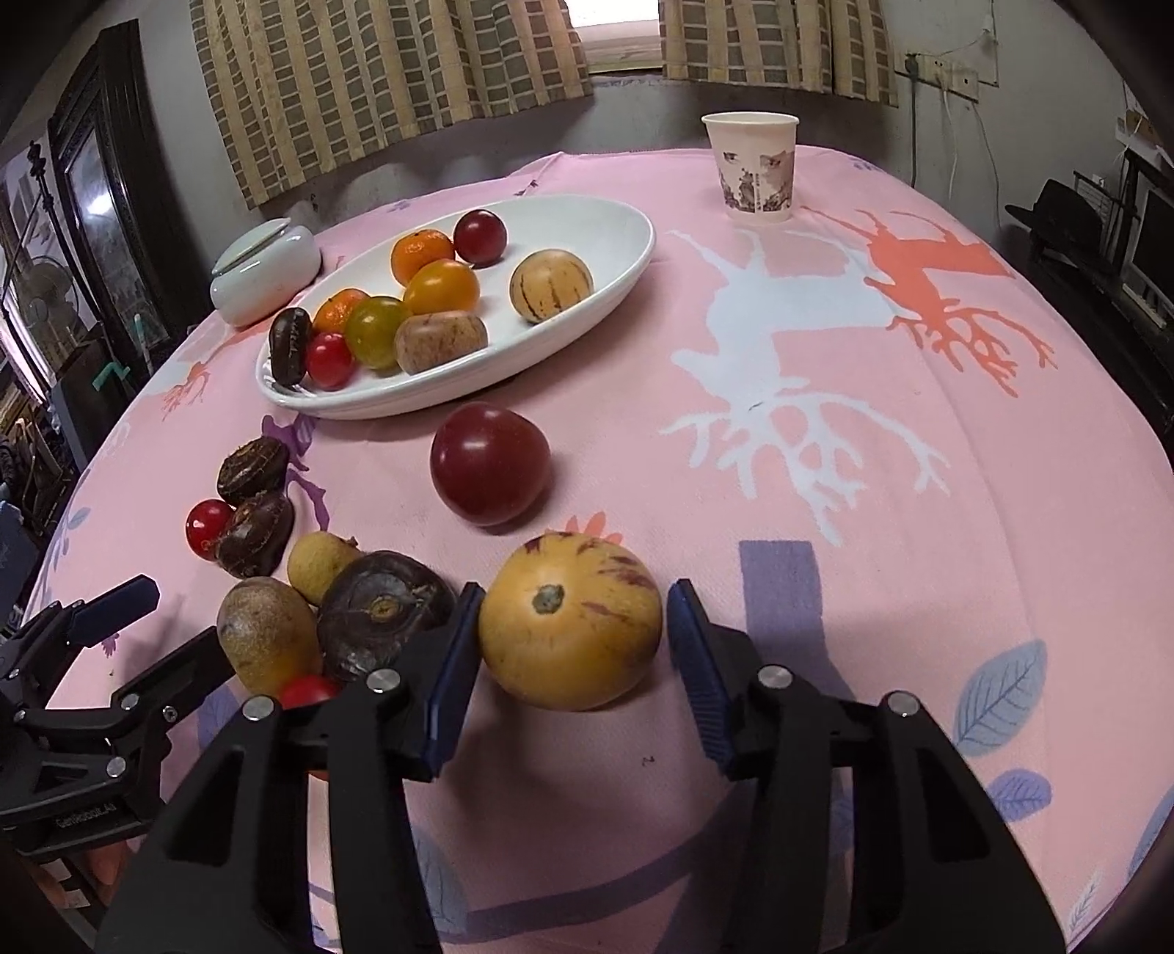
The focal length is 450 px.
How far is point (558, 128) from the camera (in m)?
0.748
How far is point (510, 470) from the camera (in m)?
0.136
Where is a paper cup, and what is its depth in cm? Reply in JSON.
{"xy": [752, 165], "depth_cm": 24.3}
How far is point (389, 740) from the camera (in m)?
0.063
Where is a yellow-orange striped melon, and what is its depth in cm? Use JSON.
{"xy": [570, 619], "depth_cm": 9.7}
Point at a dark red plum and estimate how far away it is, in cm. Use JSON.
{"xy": [491, 463], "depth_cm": 13.4}
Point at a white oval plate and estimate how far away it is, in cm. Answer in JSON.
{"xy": [617, 242], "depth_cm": 25.0}
